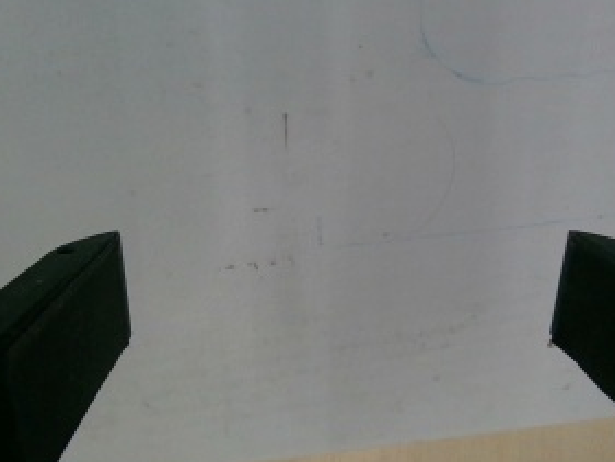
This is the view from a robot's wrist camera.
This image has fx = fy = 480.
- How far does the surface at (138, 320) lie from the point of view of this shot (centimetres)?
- 23.3 centimetres.
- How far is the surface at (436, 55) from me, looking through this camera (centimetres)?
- 21.5 centimetres.
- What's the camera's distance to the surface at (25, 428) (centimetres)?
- 6.3 centimetres.
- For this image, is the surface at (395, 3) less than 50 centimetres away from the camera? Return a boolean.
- True
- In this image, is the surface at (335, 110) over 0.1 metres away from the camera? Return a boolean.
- True
